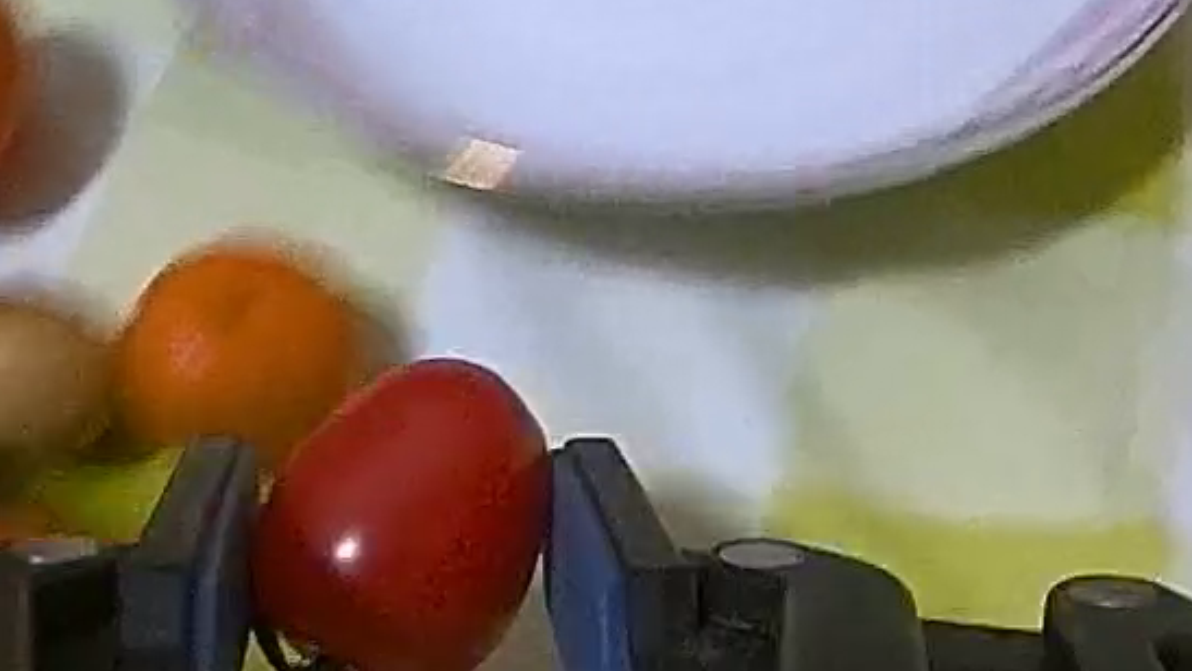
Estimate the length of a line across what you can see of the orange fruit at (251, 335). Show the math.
Physical size ≈ 3.8 cm
Edge pixels: (130, 446), (329, 266)
Size in pixels = √((329 - 130)² + (446 - 266)²) = 268 px
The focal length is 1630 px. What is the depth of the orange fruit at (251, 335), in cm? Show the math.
Distance from the camera = focal length × physical size / size in pixels = 1630 × 3.8 / 268 = 23.1 cm
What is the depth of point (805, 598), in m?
0.094
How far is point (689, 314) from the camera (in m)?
0.231
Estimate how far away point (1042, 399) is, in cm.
21.3
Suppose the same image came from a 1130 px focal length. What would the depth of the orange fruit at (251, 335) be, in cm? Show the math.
Distance from the camera = focal length × physical size / size in pixels = 1130 × 3.8 / 268 = 16.0 cm
